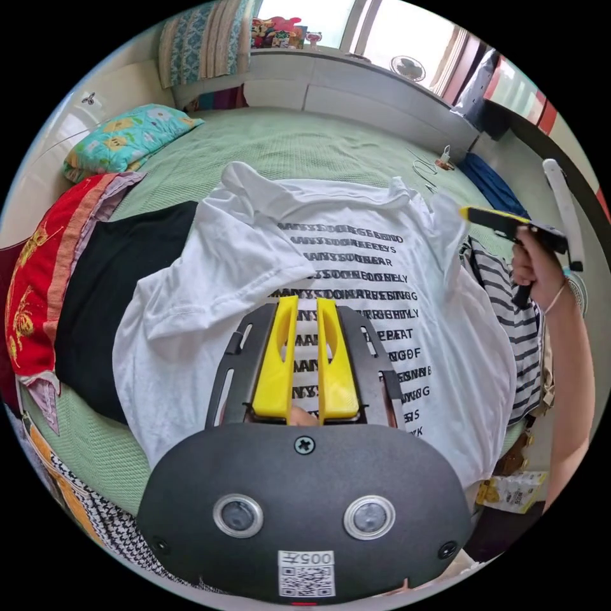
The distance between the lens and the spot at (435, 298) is 9.0 in.
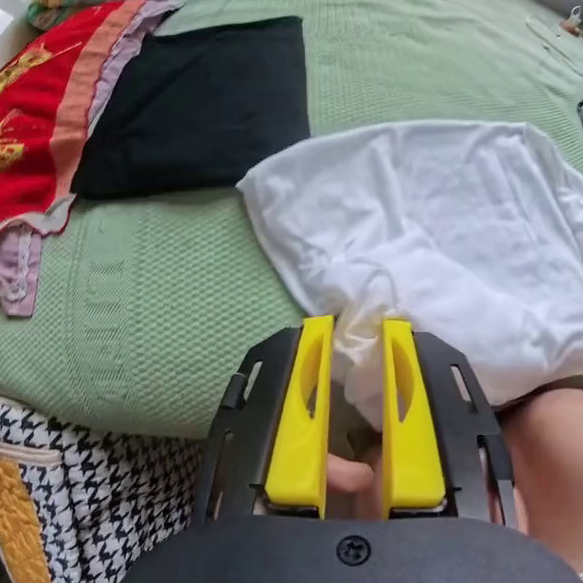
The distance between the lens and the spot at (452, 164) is 9.9 in.
